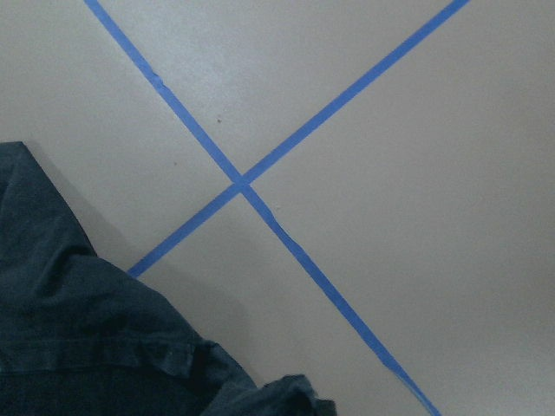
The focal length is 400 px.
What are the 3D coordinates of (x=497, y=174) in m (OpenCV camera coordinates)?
(0.192, -0.028, 0.352)

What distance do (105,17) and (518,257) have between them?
43.4 cm

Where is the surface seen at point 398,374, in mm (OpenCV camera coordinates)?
(98, 138, 328)

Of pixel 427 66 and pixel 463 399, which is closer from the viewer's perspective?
pixel 463 399

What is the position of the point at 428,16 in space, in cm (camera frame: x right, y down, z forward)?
(14.0, -17.8, 37.4)

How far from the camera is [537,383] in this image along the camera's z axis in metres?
0.33

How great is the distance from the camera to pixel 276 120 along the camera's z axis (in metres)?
0.36

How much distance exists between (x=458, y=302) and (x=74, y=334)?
0.32m

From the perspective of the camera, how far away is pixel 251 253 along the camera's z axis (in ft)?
1.13

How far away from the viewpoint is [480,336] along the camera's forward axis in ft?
1.09

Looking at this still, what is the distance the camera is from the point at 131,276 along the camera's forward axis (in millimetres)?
342

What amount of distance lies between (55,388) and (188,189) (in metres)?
0.20

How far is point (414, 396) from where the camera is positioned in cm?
32.6

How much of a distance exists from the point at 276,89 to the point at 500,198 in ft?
0.72

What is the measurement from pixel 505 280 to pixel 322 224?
161 mm

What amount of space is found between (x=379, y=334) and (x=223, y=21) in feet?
1.03

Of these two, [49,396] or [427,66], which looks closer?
[49,396]

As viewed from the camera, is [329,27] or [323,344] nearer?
[323,344]

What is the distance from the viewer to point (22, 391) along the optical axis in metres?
0.33

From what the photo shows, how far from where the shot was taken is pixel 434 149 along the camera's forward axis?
356mm

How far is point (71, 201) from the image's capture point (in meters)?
0.35
